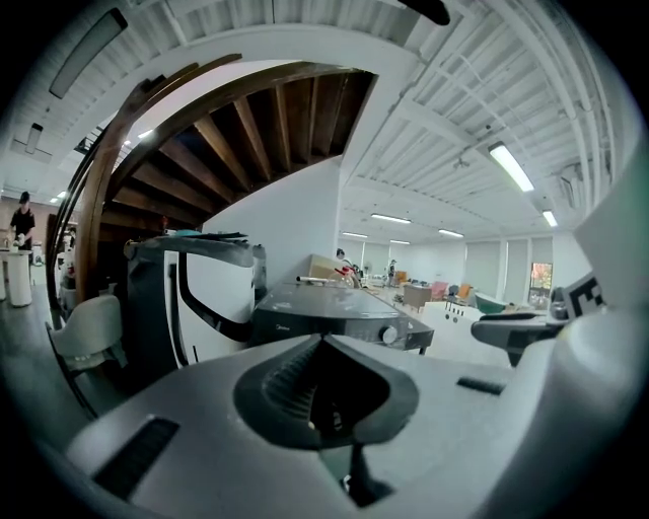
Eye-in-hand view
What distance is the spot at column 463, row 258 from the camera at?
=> 458.0cm.
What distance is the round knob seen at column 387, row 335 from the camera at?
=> 49.9cm.
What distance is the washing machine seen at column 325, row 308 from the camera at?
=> 57.4cm.
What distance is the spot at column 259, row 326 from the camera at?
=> 47.5cm.
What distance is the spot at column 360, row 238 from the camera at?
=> 587.1cm.
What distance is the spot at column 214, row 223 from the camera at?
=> 168.2cm.
